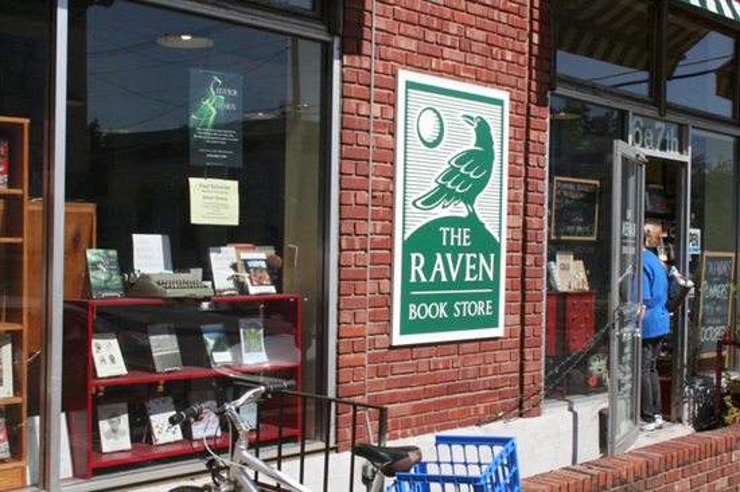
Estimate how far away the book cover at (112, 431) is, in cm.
417.2
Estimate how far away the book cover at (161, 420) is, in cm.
437.5
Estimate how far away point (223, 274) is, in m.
4.613
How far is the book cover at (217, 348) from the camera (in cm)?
463.3
